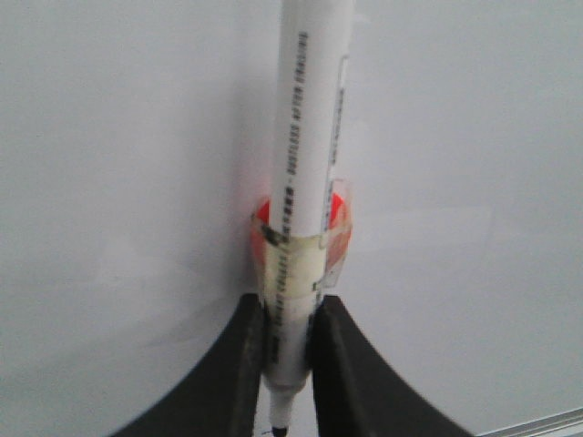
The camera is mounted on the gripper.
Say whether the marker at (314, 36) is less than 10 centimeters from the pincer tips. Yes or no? yes
